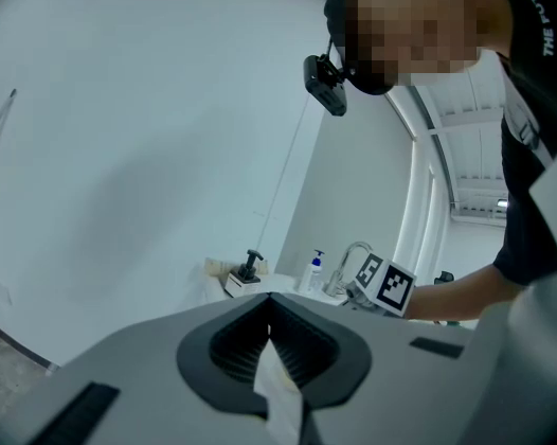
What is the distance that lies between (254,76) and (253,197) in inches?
16.25

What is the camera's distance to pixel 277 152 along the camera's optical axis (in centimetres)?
50.5

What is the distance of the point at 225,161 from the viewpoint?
0.431 meters

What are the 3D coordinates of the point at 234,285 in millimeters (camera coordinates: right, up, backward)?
(-114, -166, -396)

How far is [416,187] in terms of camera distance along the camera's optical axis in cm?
139.1

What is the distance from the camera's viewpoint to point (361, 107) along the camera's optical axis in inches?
33.80

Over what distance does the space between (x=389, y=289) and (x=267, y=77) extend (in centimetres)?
66.7

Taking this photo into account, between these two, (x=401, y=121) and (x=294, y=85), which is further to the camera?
(x=401, y=121)

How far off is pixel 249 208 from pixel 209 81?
0.417 meters

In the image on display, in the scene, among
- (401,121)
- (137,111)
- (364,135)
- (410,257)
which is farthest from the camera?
(410,257)

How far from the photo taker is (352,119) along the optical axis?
833 mm

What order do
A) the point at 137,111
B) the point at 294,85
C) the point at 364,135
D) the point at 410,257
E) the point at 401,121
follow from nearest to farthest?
the point at 137,111, the point at 294,85, the point at 364,135, the point at 401,121, the point at 410,257

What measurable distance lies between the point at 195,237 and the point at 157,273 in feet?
0.529

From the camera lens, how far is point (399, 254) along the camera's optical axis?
1.406 meters

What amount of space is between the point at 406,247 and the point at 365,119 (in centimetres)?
126.8

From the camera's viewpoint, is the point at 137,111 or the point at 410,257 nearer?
the point at 137,111

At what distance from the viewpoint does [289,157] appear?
530 mm

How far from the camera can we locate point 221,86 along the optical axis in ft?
1.229

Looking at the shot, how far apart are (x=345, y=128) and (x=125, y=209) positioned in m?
1.077

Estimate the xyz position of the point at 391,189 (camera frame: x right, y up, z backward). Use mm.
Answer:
(936, 269, -1168)

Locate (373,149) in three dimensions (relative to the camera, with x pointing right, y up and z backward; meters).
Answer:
(0.664, 0.498, -0.970)

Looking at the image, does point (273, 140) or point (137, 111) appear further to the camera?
point (273, 140)

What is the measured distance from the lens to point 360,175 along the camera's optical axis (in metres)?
0.942
